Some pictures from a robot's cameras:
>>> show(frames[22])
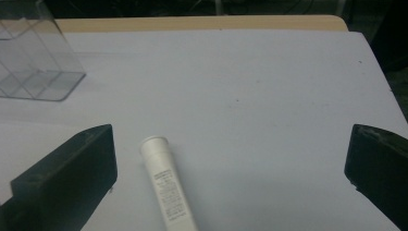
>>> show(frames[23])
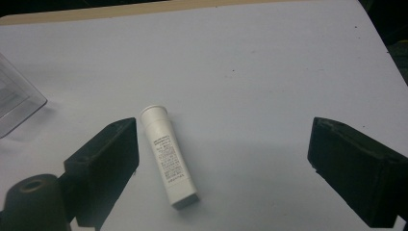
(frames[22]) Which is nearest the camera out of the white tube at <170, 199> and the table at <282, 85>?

the white tube

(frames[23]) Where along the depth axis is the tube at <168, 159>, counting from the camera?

15.8 centimeters

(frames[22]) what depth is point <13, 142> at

25.5 centimeters

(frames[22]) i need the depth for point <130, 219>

18.4 centimeters

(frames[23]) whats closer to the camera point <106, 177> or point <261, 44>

point <106, 177>

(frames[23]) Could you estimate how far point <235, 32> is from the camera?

28.5 centimeters

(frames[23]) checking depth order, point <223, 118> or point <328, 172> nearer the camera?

point <328, 172>

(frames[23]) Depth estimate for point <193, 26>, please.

31.5 centimeters

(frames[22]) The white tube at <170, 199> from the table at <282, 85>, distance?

17.8 centimeters

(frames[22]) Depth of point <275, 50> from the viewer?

31.5 centimeters

